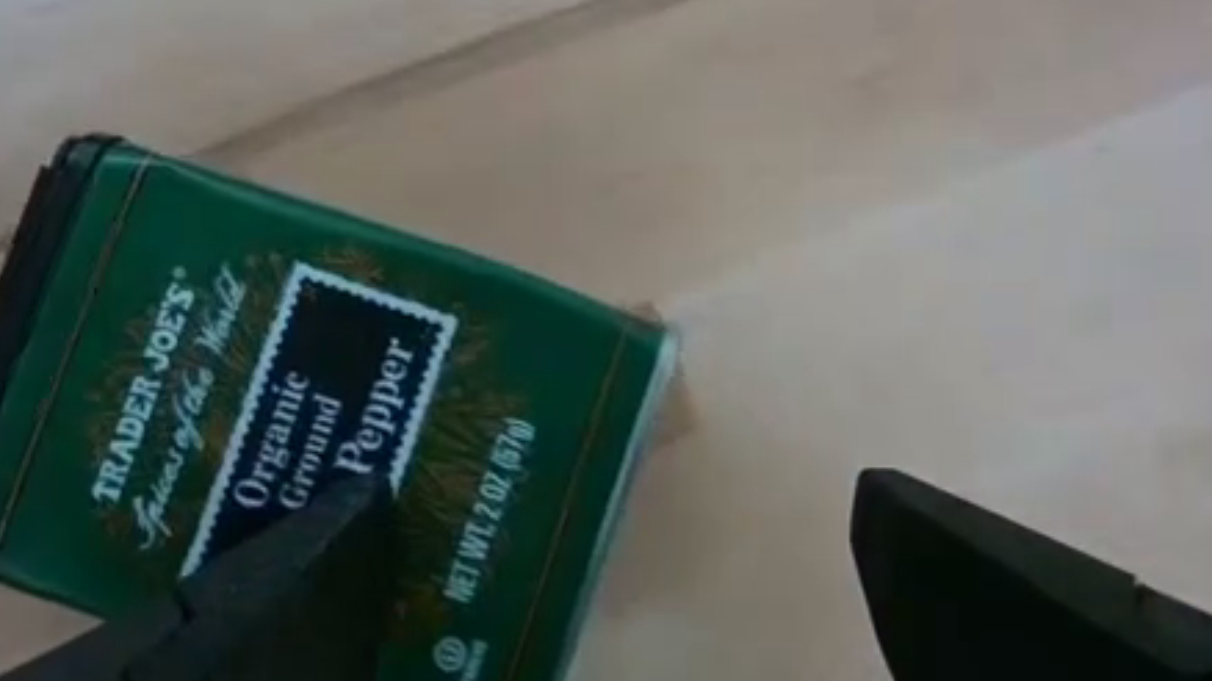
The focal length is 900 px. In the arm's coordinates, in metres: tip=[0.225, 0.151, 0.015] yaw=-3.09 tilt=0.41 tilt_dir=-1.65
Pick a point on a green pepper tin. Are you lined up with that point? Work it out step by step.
Green pepper tin: at (289, 444)
Where the gripper would land: (627, 508)
Gap right in the picture ≈ -0.041 m
Gap up in the picture ≈ 0.008 m
Picture right, in the arm's axes = (cos(yaw), sin(yaw)) = (cos(-3.09), sin(-3.09)) = (-0.999, -0.052)
Picture up, in the arm's axes = (-sin(yaw), cos(yaw)) = (0.052, -0.999)
Move = gap right × picture right + gap up × picture up = -0.041 × (-0.999, -0.052) + 0.008 × (0.052, -0.999) = (0.041, -0.006) m
Target = tip + move = (0.225, 0.151) + (0.041, -0.006) = (0.266, 0.145) m
Distance to move = √(0.041² + (-0.006)²) = 0.041 m
Lined up (within 0.02 m)? 0.041 ≥ 0.02, so no
